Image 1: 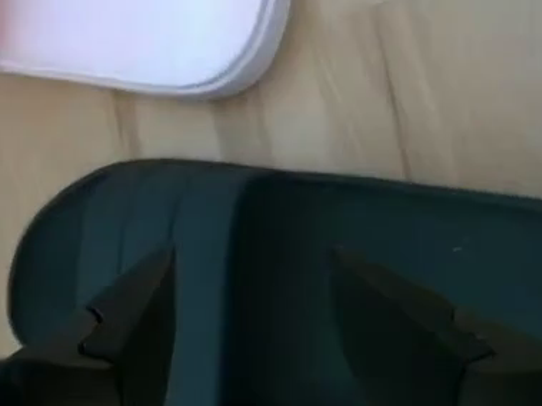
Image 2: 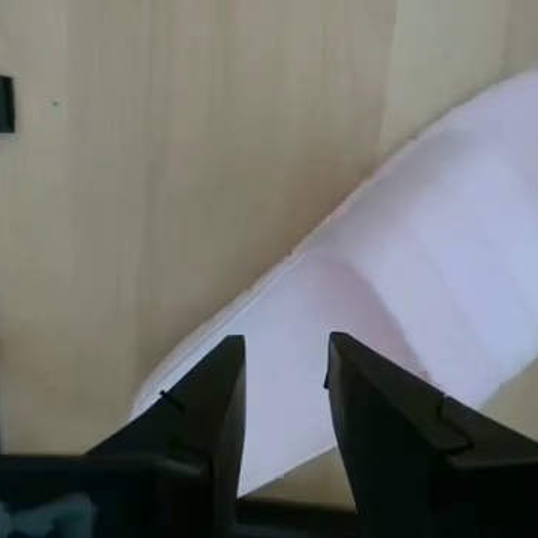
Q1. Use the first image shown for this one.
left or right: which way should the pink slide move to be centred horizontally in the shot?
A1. right

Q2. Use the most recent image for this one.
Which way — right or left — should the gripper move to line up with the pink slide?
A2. right

